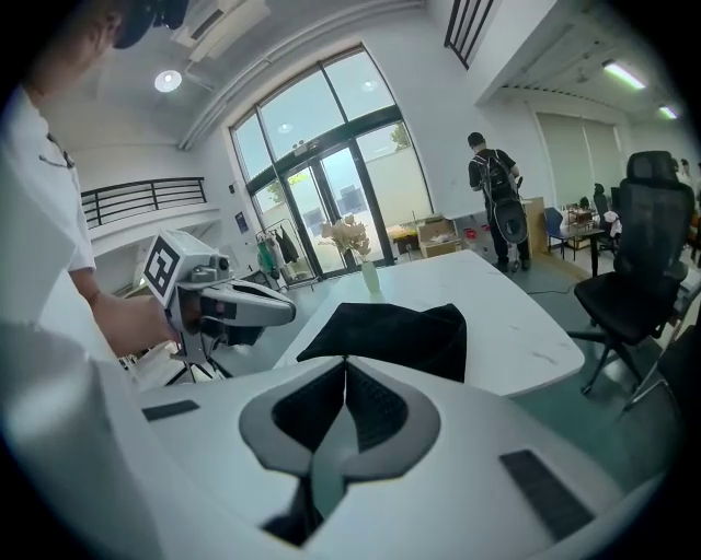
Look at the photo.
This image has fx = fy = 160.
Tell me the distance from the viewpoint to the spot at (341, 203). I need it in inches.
120.1 in
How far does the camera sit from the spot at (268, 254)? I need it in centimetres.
338.3 cm
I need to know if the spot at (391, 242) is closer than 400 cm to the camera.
Yes
